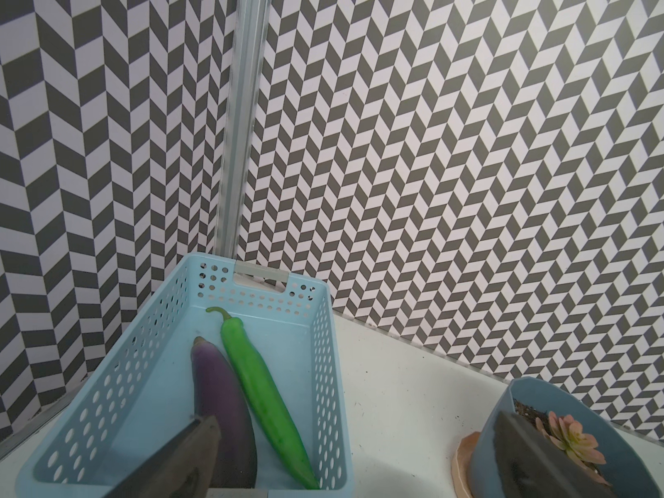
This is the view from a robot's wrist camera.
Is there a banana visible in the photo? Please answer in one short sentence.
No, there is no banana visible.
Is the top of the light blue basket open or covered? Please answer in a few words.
Open at the top
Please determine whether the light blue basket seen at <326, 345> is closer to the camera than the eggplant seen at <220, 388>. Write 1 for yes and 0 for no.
0
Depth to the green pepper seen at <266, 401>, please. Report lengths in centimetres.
31.0 centimetres
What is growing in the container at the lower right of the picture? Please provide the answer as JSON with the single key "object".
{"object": "succulent"}
